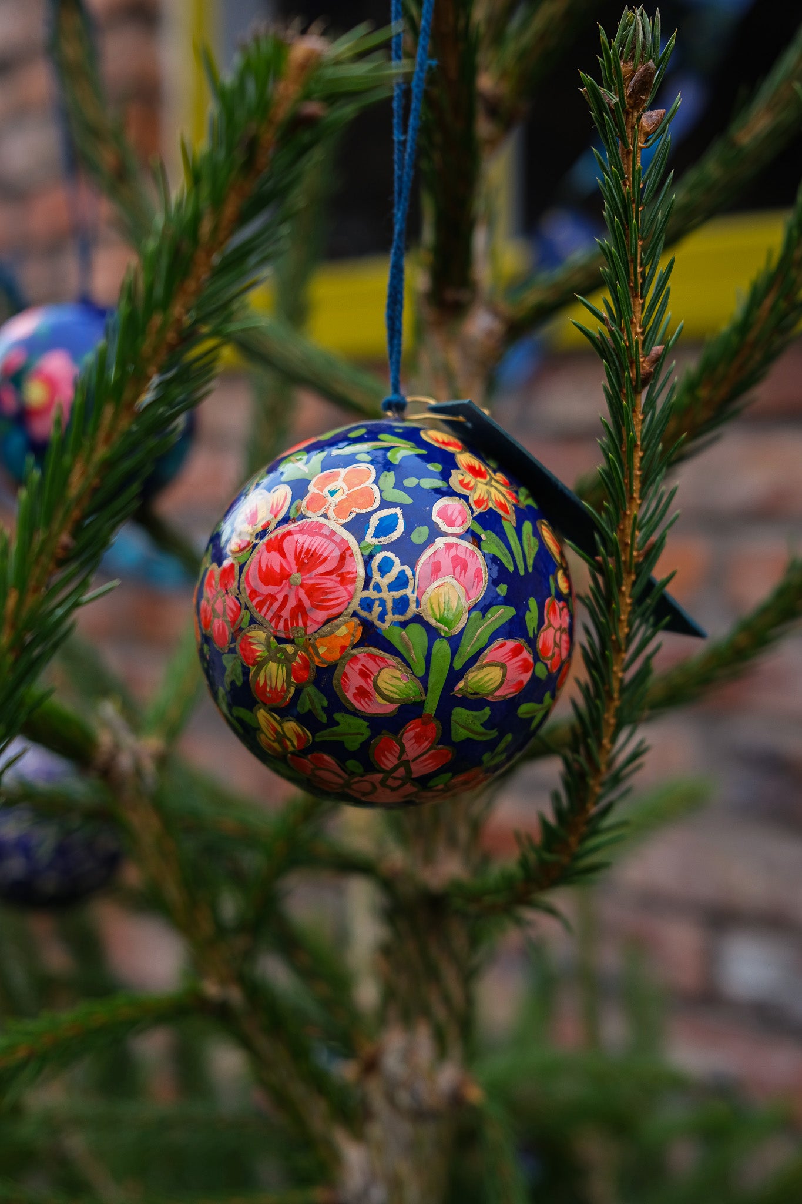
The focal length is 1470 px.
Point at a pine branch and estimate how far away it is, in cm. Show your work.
Pixel: (624, 478)
Edge pixels: (581, 875), (638, 9)
Apparent size = sqrt((638 - 581)^2 + (875 - 9)^2) = 868 px
Physical size ≈ 16.2 cm
Depth = focal length * physical size / apparent size = 1470 * 16.2 / 868 = 27.4 cm
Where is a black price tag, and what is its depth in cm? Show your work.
Pixel: (550, 495)
Edge pixels: (439, 401), (704, 637)
Apparent size = sqrt((704 - 439)^2 + (637 - 401)^2) = 355 px
Physical size ≈ 7.4 cm
Depth = focal length * physical size / apparent size = 1470 * 7.4 / 355 = 30.6 cm
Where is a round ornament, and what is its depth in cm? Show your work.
Pixel: (386, 614)
Edge pixels: (346, 427), (422, 802)
Apparent size = sqrt((422 - 346)^2 + (802 - 427)^2) = 383 px
Physical size ≈ 7.4 cm
Depth = focal length * physical size / apparent size = 1470 * 7.4 / 383 = 28.4 cm
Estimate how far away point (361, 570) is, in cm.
27.7
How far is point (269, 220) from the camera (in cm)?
32.3
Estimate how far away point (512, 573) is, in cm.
28.4
